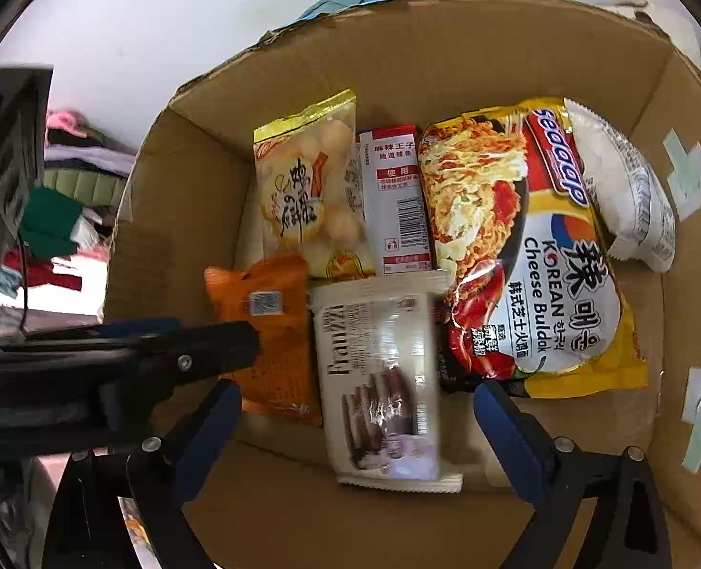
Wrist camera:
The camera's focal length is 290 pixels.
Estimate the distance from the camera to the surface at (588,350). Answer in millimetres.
101

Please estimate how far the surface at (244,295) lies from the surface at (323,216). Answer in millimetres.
67

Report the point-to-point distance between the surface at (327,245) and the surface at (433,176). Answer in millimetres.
70

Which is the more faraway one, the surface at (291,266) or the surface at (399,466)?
surface at (291,266)

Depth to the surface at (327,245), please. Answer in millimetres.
163

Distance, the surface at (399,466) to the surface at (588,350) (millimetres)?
109

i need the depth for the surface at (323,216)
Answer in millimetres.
158

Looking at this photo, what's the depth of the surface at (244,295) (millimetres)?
170

